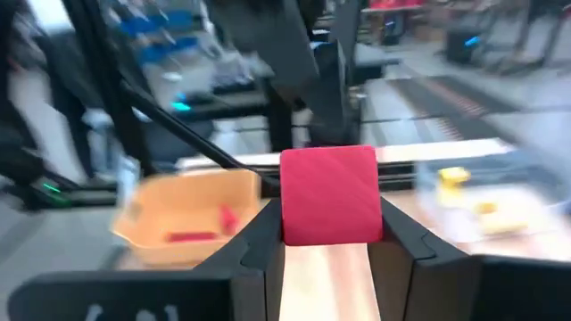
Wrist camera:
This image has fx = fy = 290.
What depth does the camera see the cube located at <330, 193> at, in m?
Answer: 0.087 metres, roughly.
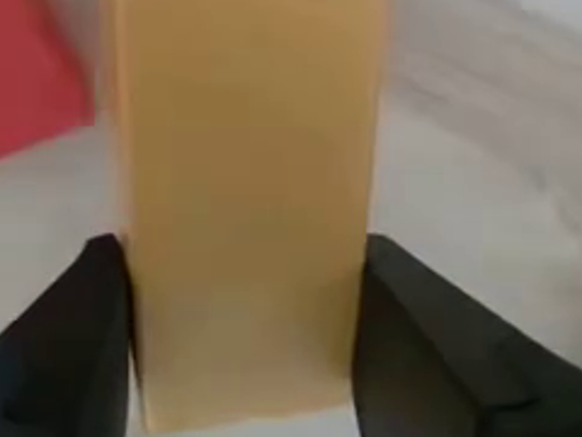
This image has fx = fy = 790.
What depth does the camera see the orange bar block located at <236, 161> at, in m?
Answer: 0.087 metres, roughly.
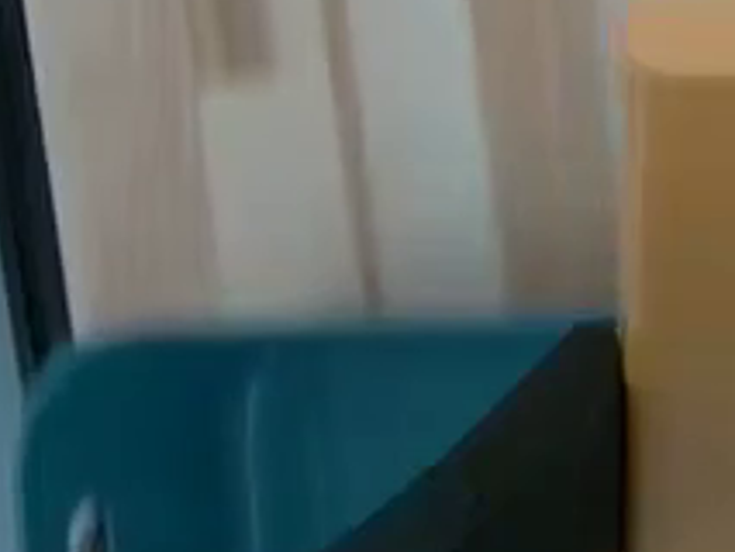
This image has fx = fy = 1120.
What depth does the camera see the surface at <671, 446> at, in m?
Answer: 0.094 metres, roughly.
